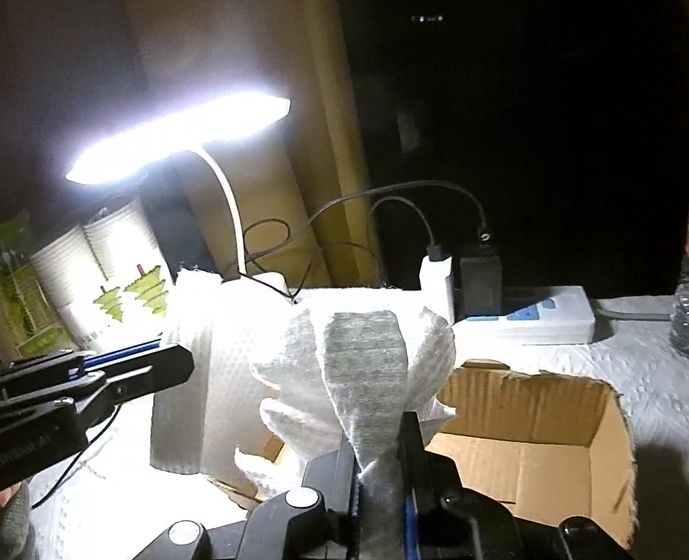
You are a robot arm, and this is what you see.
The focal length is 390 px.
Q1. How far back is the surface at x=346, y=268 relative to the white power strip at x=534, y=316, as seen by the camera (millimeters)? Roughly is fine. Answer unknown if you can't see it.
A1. ~294 mm.

